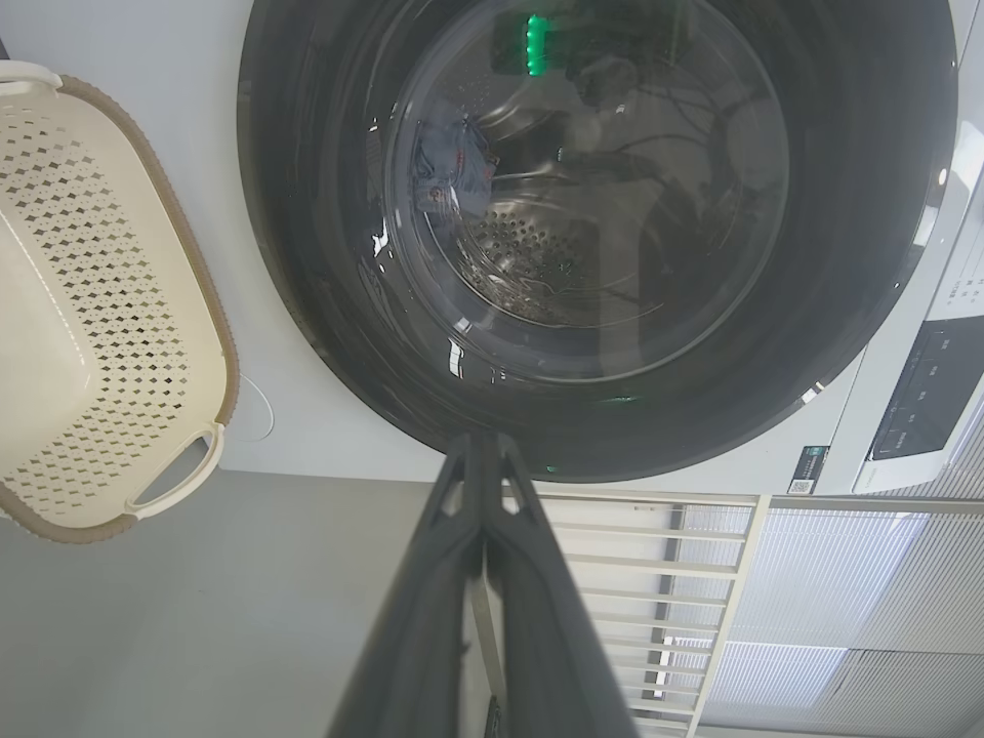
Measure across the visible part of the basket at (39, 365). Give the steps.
Real span ≈ 28.3 cm
Edges: (39, 67), (39, 534)
Span in pixels = 534 - 67 = 467 px
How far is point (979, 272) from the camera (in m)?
0.35
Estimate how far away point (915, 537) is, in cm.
68.4
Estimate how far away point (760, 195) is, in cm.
33.3
